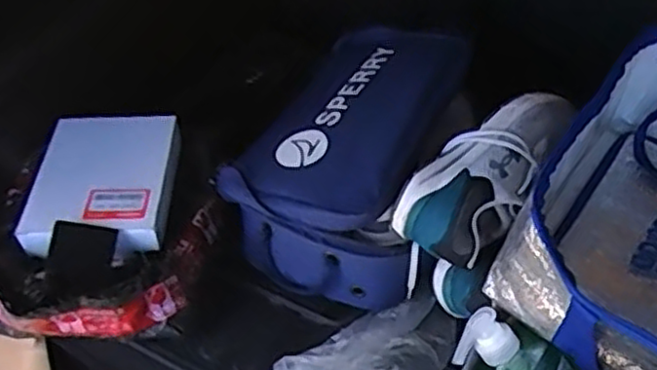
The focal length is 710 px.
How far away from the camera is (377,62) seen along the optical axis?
0.963m

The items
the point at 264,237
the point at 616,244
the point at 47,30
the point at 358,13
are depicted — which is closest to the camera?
the point at 616,244

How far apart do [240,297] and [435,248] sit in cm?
24.8

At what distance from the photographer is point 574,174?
29.23 inches

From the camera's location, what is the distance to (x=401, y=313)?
836 mm

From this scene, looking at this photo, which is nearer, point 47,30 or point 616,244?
point 616,244

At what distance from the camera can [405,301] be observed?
840 mm

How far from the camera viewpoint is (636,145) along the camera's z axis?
0.752m

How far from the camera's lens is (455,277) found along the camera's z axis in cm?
79.5

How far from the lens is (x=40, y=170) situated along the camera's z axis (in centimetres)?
93.4

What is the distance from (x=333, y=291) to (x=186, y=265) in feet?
0.590

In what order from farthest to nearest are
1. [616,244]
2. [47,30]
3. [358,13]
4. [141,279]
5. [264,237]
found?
[358,13] → [47,30] → [264,237] → [141,279] → [616,244]

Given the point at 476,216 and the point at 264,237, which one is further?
the point at 264,237

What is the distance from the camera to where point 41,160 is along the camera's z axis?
37.54 inches

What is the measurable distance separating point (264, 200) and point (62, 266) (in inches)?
9.94

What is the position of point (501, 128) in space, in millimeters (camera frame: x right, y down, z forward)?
(202, -66, 814)

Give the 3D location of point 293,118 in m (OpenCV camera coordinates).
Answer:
(-0.041, -0.082, 0.894)

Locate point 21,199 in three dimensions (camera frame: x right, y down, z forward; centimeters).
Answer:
(-38.1, 1.9, 92.2)

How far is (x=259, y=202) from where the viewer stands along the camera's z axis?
82.1 centimetres

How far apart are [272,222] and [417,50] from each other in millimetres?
329

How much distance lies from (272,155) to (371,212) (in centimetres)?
15.2

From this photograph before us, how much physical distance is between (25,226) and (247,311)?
0.977ft

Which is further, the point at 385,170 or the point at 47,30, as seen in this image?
the point at 47,30
